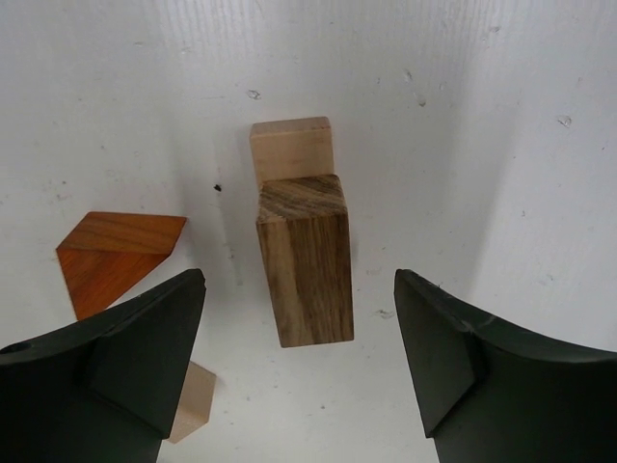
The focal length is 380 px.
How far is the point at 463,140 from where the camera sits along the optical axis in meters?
0.152

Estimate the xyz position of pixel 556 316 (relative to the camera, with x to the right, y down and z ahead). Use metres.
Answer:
(0.138, 0.045, 0.210)

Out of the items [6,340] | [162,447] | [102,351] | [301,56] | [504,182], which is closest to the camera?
[102,351]

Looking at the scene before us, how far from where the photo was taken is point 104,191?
0.155 meters

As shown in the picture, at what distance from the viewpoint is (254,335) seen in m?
0.205

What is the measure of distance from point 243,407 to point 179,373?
132 millimetres

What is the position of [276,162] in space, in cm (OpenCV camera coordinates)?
(-1.3, -2.7, 13.7)

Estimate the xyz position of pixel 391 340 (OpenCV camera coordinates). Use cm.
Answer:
(4.6, 5.9, 21.3)

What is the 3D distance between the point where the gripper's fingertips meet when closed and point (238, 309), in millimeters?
59

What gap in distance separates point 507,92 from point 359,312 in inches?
4.78

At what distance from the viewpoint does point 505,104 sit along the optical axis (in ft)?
0.475

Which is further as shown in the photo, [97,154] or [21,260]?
[21,260]

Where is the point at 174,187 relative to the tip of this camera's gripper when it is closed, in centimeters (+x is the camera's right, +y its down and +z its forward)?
(-5.1, -3.7, 0.6)

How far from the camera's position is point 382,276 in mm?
188

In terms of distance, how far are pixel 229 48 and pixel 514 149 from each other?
4.67 inches

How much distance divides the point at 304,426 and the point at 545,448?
22.3 cm

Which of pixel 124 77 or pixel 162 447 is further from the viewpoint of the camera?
pixel 124 77

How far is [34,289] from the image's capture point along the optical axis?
180mm

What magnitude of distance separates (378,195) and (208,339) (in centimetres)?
12.0

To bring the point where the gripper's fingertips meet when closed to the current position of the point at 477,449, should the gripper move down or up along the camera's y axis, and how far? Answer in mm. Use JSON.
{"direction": "down", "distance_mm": 28}

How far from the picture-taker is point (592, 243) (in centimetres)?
18.4

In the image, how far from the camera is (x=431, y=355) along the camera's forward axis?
0.103 metres

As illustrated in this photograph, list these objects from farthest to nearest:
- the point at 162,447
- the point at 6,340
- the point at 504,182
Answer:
1. the point at 6,340
2. the point at 504,182
3. the point at 162,447

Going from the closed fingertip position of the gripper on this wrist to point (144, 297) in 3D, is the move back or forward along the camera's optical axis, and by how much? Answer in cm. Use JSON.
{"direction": "back", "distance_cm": 3.9}

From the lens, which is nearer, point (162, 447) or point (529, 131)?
point (162, 447)

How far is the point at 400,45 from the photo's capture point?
132 millimetres

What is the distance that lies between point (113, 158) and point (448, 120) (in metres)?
0.133
